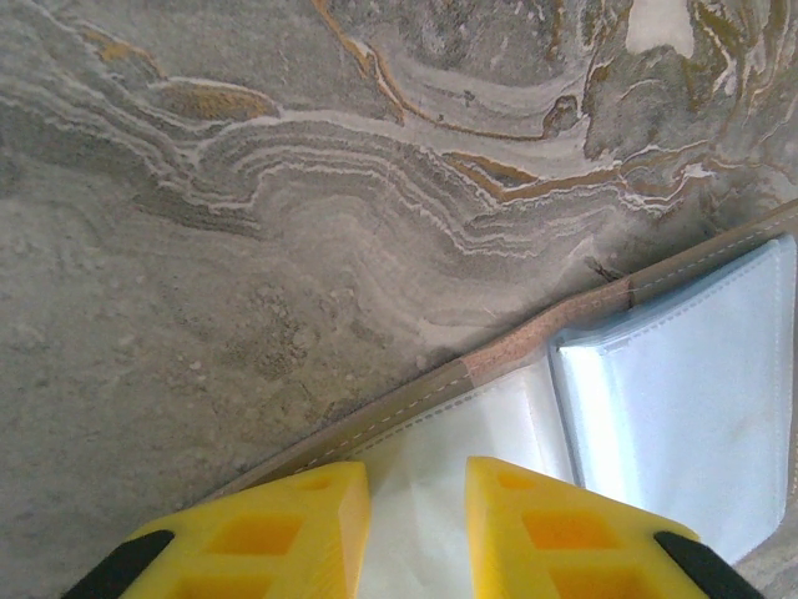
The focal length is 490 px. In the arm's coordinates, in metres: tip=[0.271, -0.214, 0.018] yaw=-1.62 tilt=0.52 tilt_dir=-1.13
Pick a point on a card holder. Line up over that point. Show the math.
Card holder: at (673, 412)
Where the gripper would land: (401, 472)
Error right in the picture ≈ 0.062 m
Error up in the picture ≈ 0.005 m
Picture right, in the arm's axes = (cos(yaw), sin(yaw)) = (cos(-1.62), sin(-1.62)) = (-0.049, -0.999)
Picture up, in the arm's axes = (-sin(yaw), cos(yaw)) = (0.999, -0.049)
Move = error right × picture right + error up × picture up = 0.062 × (-0.049, -0.999) + 0.005 × (0.999, -0.049) = (0.002, -0.062) m
Goal = tip + move = (0.271, -0.214) + (0.002, -0.062) = (0.273, -0.276) m
Distance to move = √(0.002² + (-0.062)²) = 0.062 m
Lined up to begin with (within 0.02 m)? 0.062 ≥ 0.02, so no
